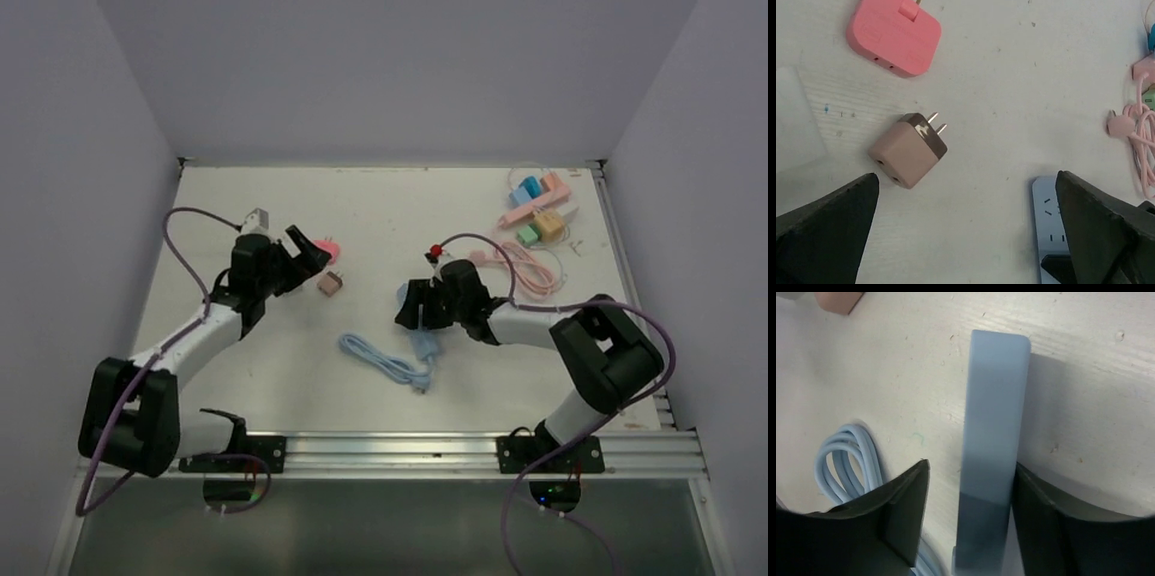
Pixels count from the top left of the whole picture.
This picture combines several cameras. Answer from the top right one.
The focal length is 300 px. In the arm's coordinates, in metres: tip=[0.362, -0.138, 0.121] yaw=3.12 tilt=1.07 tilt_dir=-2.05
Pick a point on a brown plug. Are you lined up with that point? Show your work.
Brown plug: pixel (908, 150)
Going straight down, the gripper lands at: (894, 166)
Error right in the picture ≈ 0.011 m
Error up in the picture ≈ 0.010 m
Picture right, in the arm's axes = (cos(yaw), sin(yaw)) = (cos(3.12), sin(3.12)) = (-1.000, 0.022)
Picture up, in the arm's axes = (-sin(yaw), cos(yaw)) = (-0.022, -1.000)
Move = error right * picture right + error up * picture up = 0.011 * (-1.000, 0.022) + 0.010 * (-0.022, -1.000) = (-0.011, -0.010) m
Goal = tip + move = (0.362, -0.138) + (-0.011, -0.010) = (0.351, -0.148) m
Length of the move = sqrt((-0.011)^2 + (-0.010)^2) = 0.015 m
Lined up (within 0.02 m)? 0.015 < 0.02, so yes
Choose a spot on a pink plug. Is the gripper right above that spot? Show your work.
Pink plug: pixel (895, 29)
Going straight down, the gripper lands at: (894, 166)
Error right in the picture ≈ 0.002 m
Error up in the picture ≈ 0.102 m
Picture right, in the arm's axes = (cos(yaw), sin(yaw)) = (cos(3.12), sin(3.12)) = (-1.000, 0.022)
Picture up, in the arm's axes = (-sin(yaw), cos(yaw)) = (-0.022, -1.000)
Move = error right * picture right + error up * picture up = 0.002 * (-1.000, 0.022) + 0.102 * (-0.022, -1.000) = (-0.004, -0.102) m
Goal = tip + move = (0.362, -0.138) + (-0.004, -0.102) = (0.358, -0.240) m
Length of the move = sqrt((-0.004)^2 + (-0.102)^2) = 0.102 m
Lined up (within 0.02 m)? 0.102 >= 0.02, so no
